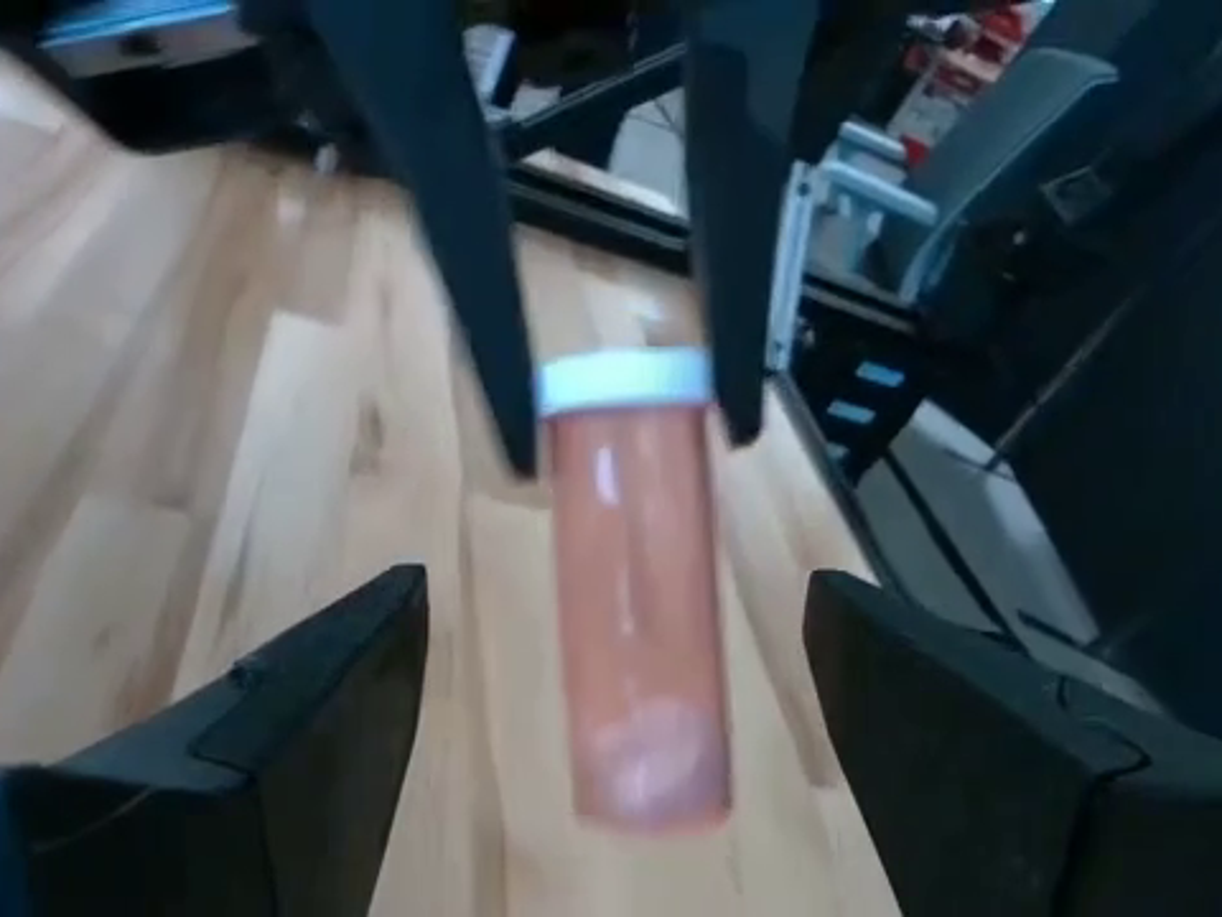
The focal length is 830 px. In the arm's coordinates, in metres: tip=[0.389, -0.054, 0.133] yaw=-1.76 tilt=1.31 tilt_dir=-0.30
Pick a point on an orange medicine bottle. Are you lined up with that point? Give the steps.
Orange medicine bottle: pixel (622, 396)
Spot straight below the gripper: (633, 610)
Gap right in the image ~ -0.010 m
Gap up in the image ~ 0.015 m
Image right, in the arm's axes = (cos(yaw), sin(yaw)) = (cos(-1.76), sin(-1.76)) = (-0.188, -0.982)
Image up, in the arm's axes = (-sin(yaw), cos(yaw)) = (0.982, -0.188)
Move = gap right * image right + gap up * image up = -0.010 * (-0.188, -0.982) + 0.015 * (0.982, -0.188) = (0.017, 0.007) m
New position = tip + move = (0.389, -0.054) + (0.017, 0.007) = (0.406, -0.047) m
Distance to move = sqrt(0.017**2 + 0.007**2) = 0.018 m
Lined up (within 0.02 m)? 0.018 < 0.02, so yes
